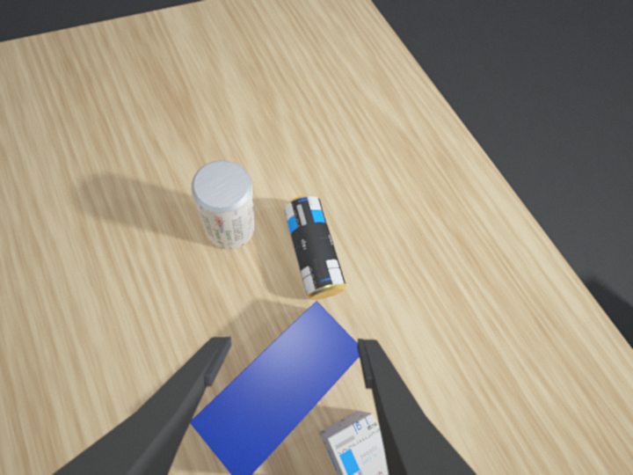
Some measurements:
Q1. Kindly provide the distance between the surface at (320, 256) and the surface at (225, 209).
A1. 13.3 cm.

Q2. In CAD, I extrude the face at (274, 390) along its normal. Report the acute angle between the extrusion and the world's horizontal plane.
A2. 90°.

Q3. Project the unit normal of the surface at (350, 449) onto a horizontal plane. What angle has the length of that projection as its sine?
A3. 0°.

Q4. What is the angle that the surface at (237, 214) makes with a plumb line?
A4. 0°.

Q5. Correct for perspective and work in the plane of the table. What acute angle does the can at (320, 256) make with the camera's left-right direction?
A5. 74°.

